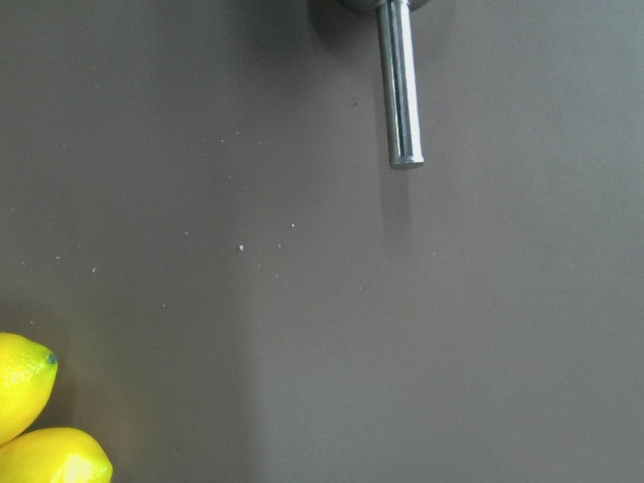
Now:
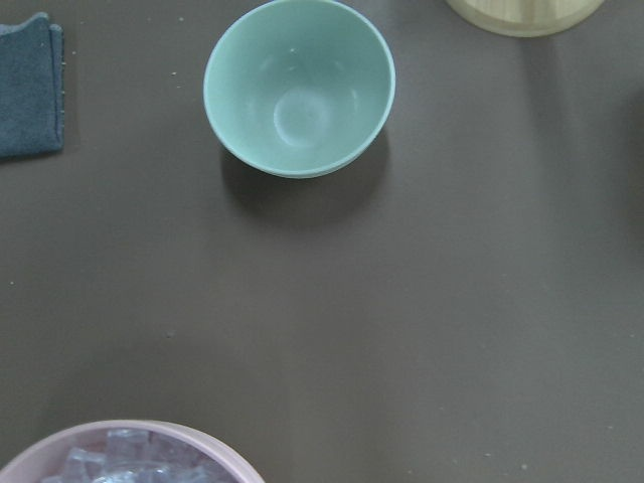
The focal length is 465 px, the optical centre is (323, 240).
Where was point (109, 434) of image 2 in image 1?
out of view
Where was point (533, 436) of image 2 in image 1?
[110, 240]
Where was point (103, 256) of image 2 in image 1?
out of view
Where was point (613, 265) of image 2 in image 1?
[213, 62]
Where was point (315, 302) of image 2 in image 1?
out of view
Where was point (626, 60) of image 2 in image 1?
out of view
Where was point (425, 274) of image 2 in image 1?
[4, 62]
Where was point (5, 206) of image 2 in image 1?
out of view
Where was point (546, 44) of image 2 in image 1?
out of view
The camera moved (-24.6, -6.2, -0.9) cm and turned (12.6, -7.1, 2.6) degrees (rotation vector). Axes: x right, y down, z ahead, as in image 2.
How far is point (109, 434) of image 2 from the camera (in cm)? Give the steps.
In image 1: out of view, so can't triangulate
Depth ≈ 26.8 cm
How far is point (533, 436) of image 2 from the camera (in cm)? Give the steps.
In image 1: (110, 240)
Lens distortion: small
With the camera's turn undone = (110, 240) rotated by (-12.6, 7.1, -2.6) degrees = (174, 350)
Disparity in x = 174 - 533 = -359 px
Pixels from centre = 174 - 323 = -149 px
Depth = (focal length * move right - pixels from centre * move ahead) / disparity = (465 * (-24.6) - (-149) * (-0.9)) / (-359) = (-11439 - 134.1) / (-359) = -11573.1 / (-359) = 32.2 cm
